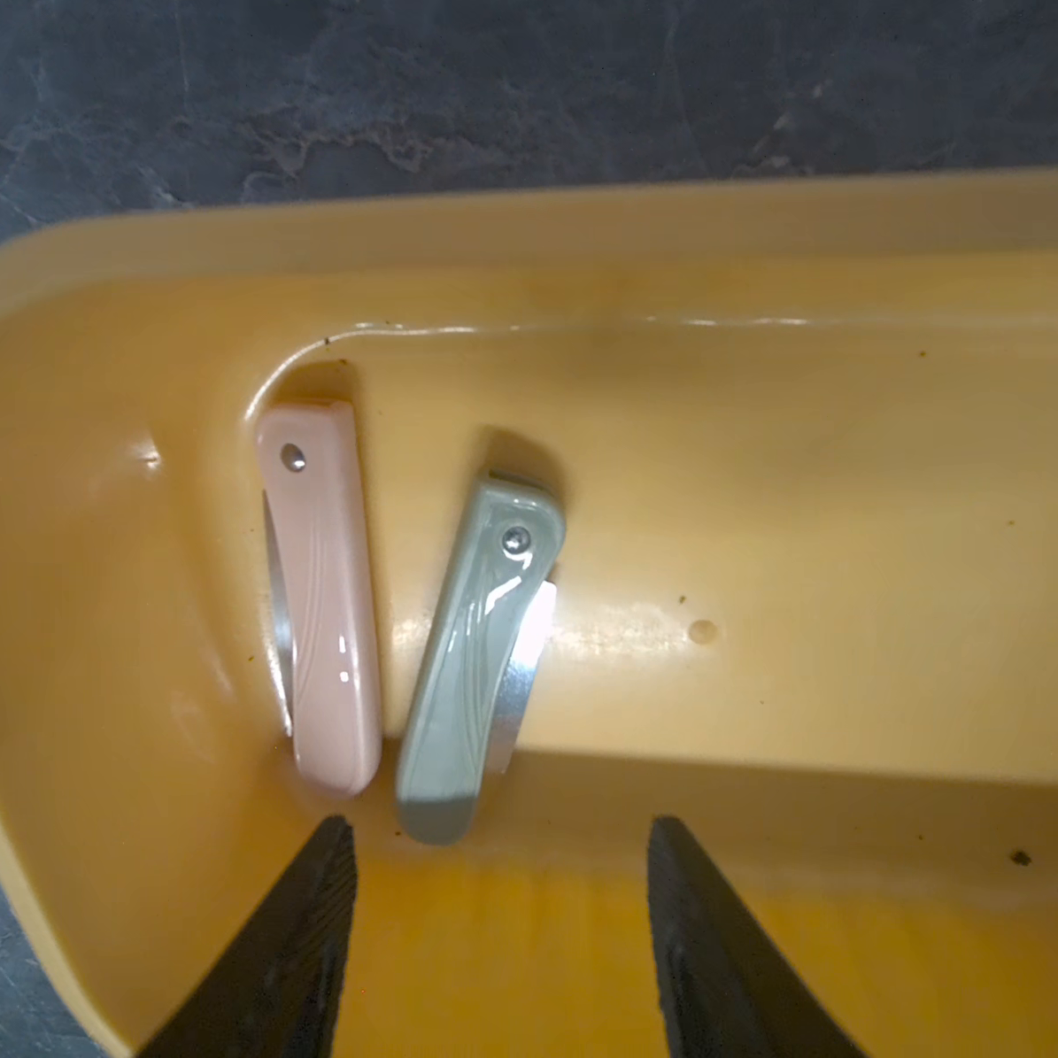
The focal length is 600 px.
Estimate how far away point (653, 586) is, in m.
0.138
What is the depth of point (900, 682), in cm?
13.8
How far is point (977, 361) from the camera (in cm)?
11.3
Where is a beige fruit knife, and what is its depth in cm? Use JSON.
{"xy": [305, 436], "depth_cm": 12.8}
